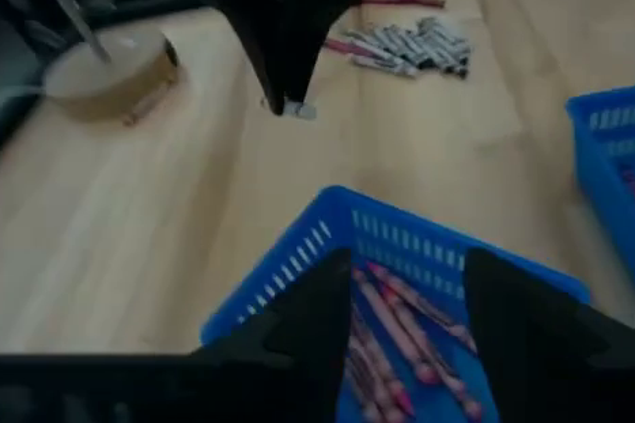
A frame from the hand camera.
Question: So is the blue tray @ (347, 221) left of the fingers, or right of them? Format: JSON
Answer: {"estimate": "left"}

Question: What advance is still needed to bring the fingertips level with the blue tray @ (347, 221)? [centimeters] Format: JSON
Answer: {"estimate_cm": 15.1}

